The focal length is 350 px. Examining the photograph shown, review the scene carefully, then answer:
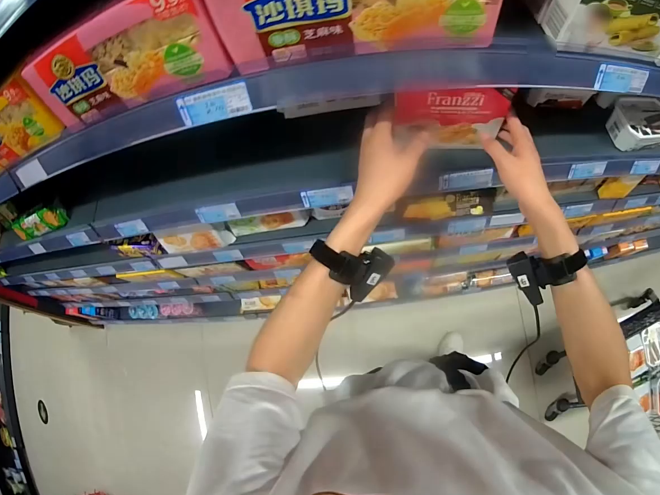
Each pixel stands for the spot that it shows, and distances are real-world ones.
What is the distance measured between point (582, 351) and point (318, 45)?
437 millimetres

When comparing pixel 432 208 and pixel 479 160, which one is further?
pixel 432 208

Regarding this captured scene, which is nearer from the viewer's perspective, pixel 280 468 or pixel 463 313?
pixel 280 468

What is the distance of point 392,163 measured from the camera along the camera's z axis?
1.244 ft

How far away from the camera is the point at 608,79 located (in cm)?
25.6

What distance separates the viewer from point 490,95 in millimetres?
374

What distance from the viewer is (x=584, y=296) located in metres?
0.319

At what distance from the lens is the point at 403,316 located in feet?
4.533

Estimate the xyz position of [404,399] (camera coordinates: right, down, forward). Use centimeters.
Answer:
(9.0, 20.5, 42.6)

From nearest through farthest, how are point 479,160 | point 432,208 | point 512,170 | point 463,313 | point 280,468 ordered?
point 280,468
point 512,170
point 479,160
point 432,208
point 463,313

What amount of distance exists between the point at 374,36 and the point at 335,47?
0.037 meters

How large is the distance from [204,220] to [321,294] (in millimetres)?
301

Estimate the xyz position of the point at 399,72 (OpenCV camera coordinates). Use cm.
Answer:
(10.7, -30.2, 53.5)

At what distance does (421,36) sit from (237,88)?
0.178 metres

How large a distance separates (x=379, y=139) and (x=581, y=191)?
55.6 cm

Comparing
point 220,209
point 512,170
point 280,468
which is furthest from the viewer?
point 220,209

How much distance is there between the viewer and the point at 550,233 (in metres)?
0.342

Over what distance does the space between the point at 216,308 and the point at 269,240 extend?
0.780m

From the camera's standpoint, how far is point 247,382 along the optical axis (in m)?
0.360

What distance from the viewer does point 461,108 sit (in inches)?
15.35

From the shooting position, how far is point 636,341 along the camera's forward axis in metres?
0.759

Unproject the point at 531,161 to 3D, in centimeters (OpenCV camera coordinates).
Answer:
(23.9, -10.5, 35.6)
